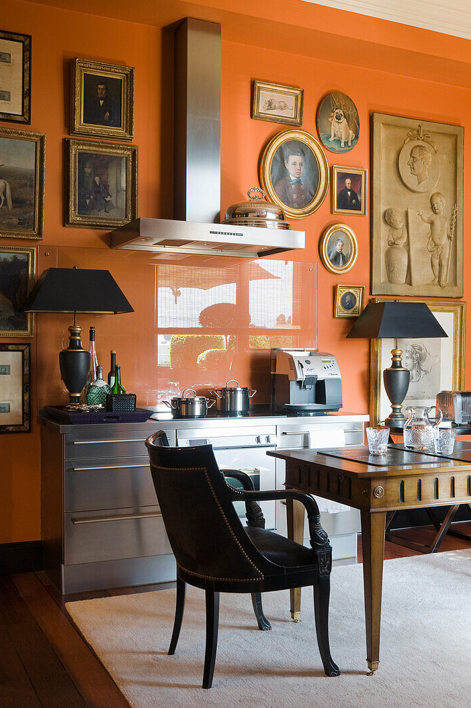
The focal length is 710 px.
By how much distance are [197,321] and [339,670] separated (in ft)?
8.03

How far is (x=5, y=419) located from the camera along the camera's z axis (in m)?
4.16

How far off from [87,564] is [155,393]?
3.87ft

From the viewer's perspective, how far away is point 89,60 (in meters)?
4.35

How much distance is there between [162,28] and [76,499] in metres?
3.00

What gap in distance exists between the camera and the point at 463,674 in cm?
284

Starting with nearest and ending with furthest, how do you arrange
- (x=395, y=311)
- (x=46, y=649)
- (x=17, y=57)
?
(x=46, y=649)
(x=17, y=57)
(x=395, y=311)

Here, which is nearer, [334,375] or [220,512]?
[220,512]

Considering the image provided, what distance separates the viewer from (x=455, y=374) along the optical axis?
5.63 meters

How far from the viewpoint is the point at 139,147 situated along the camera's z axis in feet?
14.8

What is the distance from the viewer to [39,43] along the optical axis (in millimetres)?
4251

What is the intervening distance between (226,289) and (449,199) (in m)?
2.10

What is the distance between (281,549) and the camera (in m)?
2.84

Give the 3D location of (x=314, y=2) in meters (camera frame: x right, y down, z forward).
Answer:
(0.51, -2.26, 4.58)

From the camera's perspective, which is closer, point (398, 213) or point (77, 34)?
point (77, 34)

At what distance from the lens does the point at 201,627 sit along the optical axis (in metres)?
3.32

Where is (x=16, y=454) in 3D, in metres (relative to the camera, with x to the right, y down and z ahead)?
(-1.29, 0.59, 4.19)

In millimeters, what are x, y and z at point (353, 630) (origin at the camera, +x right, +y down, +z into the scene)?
(540, 1271, 3268)

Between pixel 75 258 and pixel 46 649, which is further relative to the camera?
pixel 75 258

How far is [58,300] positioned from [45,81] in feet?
4.66

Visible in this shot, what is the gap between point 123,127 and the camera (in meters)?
4.46

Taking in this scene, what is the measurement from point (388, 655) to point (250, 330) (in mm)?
2412

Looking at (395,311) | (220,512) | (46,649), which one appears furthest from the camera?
(395,311)
